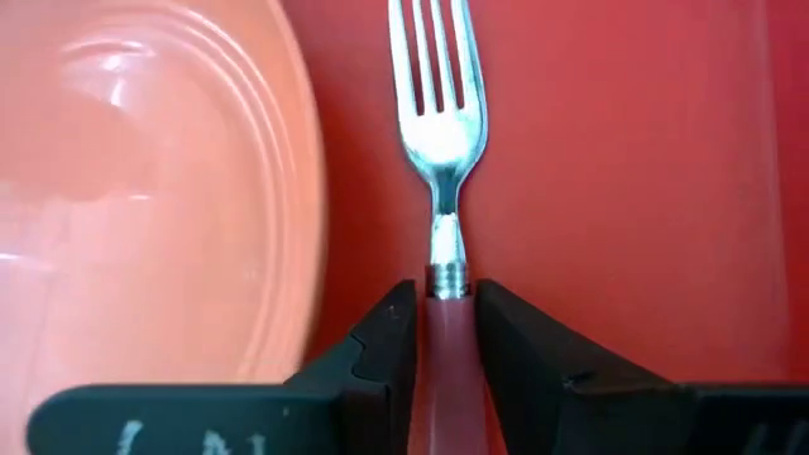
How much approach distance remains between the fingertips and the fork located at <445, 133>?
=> About 20 millimetres.
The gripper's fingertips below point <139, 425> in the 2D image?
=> Nope.
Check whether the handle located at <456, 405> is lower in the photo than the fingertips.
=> Yep.
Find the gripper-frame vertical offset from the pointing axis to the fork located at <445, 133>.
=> You'd move 42 millimetres up.
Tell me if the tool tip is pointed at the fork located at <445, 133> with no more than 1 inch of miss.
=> Nope
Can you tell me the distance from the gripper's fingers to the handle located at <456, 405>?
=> Something like 26 millimetres.
